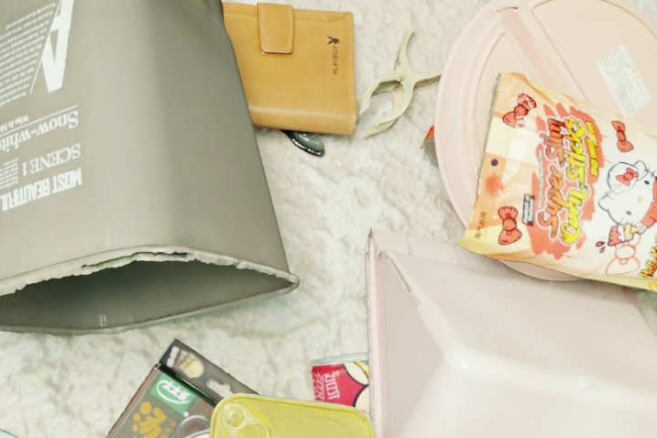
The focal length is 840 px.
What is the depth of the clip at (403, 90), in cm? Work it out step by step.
Edges: (412, 31), (364, 137)
Physical size ≈ 9.5 cm
Size in pixels = √((412 - 364)² + (137 - 31)²) = 116 px
Distance = focal length × physical size / size in pixels = 840 × 9.5 / 116 = 68.8 cm
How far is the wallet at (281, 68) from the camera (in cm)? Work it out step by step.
Edges: (225, 29), (353, 29)
Physical size ≈ 10.1 cm
Size in pixels = 353 - 225 = 128 px
Distance = focal length × physical size / size in pixels = 840 × 10.1 / 128 = 66.3 cm
